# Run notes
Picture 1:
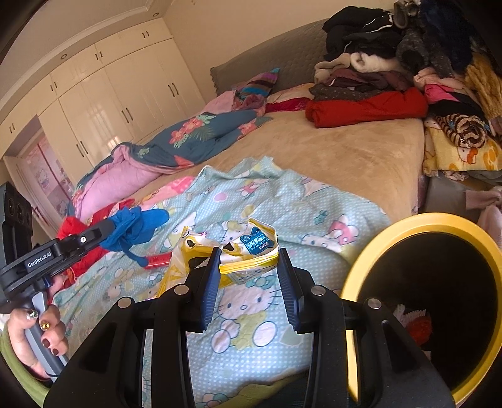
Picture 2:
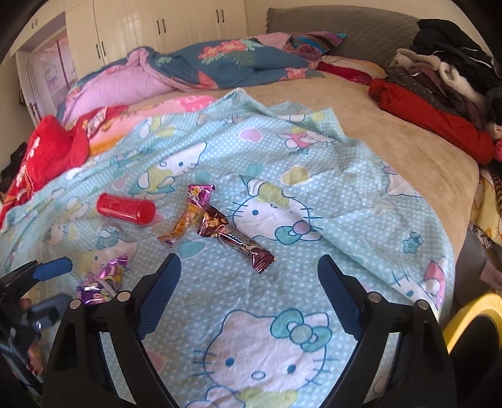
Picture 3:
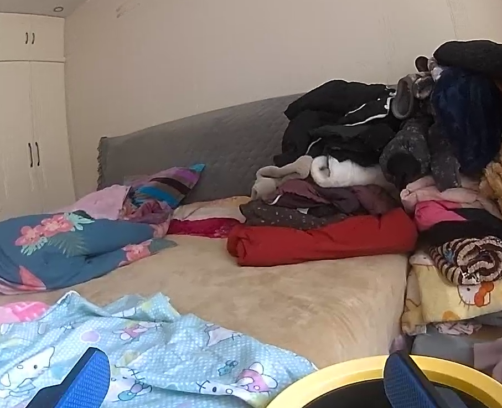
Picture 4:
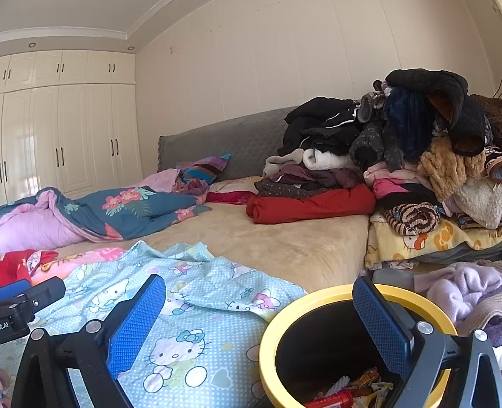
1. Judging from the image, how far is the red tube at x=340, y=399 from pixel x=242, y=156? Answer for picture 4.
about 5.6 ft
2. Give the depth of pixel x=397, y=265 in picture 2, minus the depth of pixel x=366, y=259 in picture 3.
-2.4 ft
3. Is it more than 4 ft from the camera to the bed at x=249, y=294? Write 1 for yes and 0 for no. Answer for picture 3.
0
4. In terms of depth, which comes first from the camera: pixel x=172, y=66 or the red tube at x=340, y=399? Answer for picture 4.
the red tube at x=340, y=399
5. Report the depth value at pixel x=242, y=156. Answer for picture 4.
about 5.8 ft
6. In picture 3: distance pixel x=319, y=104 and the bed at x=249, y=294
about 2.7 ft
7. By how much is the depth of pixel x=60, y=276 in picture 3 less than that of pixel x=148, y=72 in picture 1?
3.8 ft
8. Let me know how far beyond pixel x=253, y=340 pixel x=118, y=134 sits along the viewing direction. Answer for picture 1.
about 6.3 ft
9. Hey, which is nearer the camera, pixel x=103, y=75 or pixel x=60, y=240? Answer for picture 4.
pixel x=60, y=240
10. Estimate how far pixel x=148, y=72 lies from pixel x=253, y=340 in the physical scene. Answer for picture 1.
about 10.6 ft
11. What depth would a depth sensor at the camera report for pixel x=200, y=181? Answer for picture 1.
about 2.0 ft
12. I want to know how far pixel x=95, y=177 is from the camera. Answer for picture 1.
about 3.2 ft
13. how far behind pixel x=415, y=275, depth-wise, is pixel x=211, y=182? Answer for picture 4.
about 3.7 ft
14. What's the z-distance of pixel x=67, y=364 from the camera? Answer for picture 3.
about 1.4 ft
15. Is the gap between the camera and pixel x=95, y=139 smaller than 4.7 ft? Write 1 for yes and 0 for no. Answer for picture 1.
0
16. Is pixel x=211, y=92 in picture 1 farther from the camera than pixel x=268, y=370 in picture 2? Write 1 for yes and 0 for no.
1
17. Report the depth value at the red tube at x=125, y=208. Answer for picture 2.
about 0.6 ft
